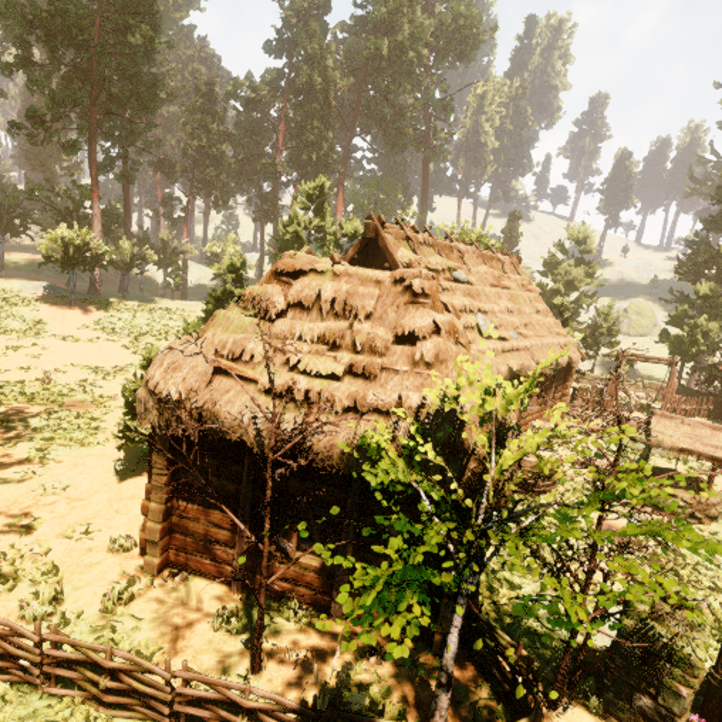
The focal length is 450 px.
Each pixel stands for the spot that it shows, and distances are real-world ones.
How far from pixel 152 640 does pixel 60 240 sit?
97.8 ft

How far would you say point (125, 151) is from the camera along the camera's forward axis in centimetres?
3874

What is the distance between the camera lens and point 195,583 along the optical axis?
9036 millimetres

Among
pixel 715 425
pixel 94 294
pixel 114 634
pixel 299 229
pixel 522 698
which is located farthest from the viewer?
pixel 94 294

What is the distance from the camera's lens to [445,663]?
640cm

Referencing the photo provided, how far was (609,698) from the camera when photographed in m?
7.40

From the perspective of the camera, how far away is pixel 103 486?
11867 millimetres

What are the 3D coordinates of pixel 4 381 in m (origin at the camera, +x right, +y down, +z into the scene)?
(-14.19, 0.79, 17.62)

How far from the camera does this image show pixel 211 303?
22914 millimetres

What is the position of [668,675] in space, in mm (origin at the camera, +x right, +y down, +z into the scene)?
(4389, 4493, 6832)

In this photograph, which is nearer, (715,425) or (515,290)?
(715,425)

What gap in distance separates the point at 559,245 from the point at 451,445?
4508cm

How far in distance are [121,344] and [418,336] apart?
2286 centimetres

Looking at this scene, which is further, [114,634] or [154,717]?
[114,634]

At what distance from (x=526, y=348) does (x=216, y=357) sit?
13.9 meters

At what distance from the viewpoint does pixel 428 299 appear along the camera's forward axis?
8.61 m

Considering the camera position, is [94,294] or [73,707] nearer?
[73,707]

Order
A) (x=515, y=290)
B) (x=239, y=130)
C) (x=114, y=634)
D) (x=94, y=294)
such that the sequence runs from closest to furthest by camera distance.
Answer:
1. (x=114, y=634)
2. (x=515, y=290)
3. (x=94, y=294)
4. (x=239, y=130)

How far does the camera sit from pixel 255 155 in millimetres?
54260

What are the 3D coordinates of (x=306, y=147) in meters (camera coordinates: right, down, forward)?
(-6.56, -25.35, 52.71)

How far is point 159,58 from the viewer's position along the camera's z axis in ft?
141

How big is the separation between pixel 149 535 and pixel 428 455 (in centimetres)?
592

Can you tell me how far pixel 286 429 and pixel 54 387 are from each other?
15.4 m
